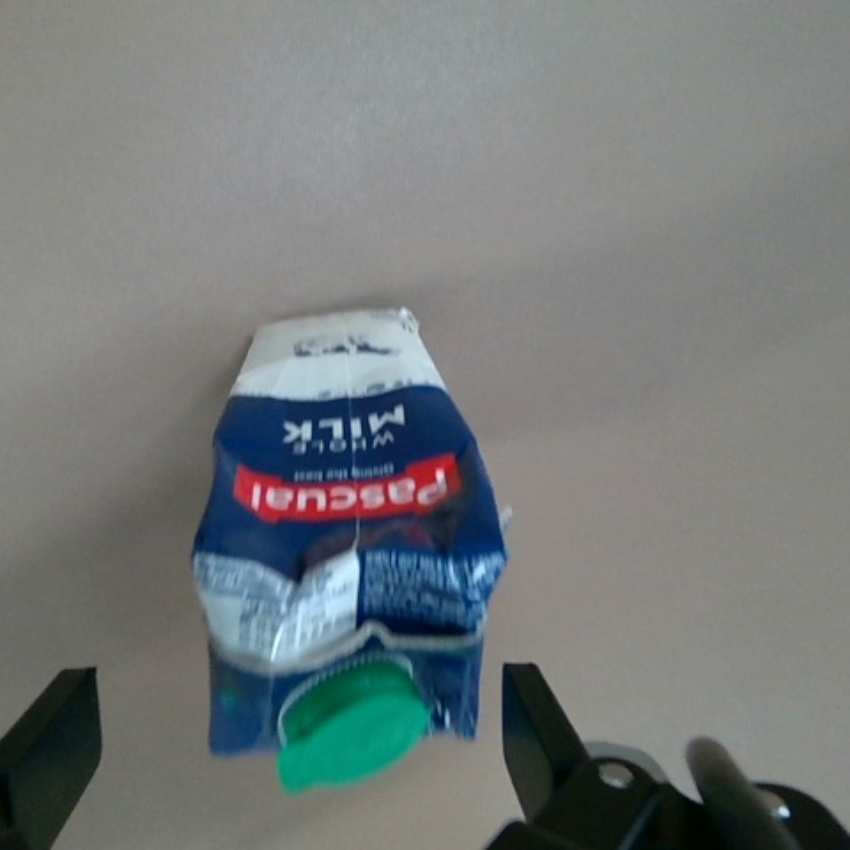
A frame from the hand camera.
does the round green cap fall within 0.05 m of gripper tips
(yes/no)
yes

